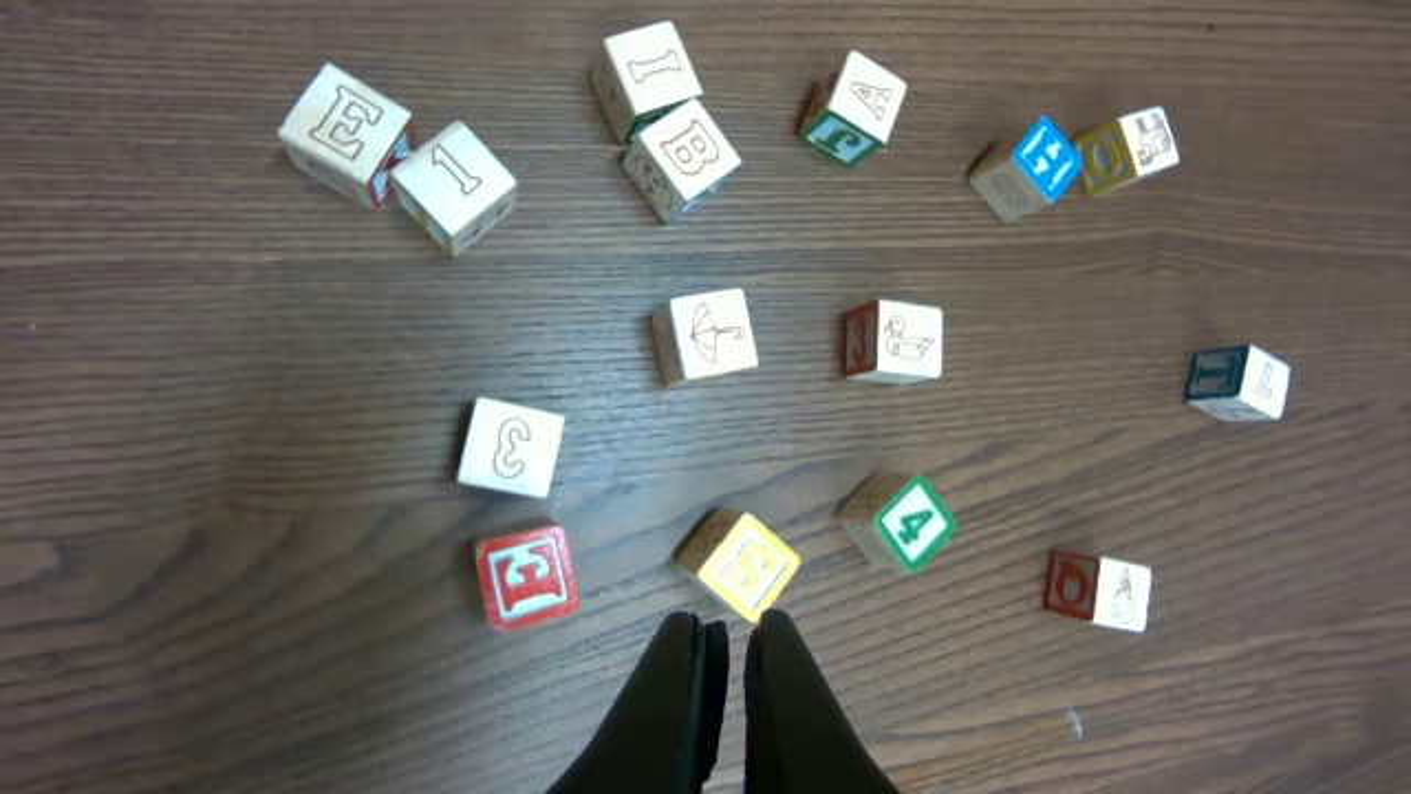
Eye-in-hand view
To fit around the white cube @ <516, 433>, the fingers should spread 3.0 centimetres.
From the image, the width of the red-faced cube @ <521, 561> is estimated at 2.9 centimetres.
The camera sees the red-faced cube @ <521, 561> at a depth of 23.9 centimetres.
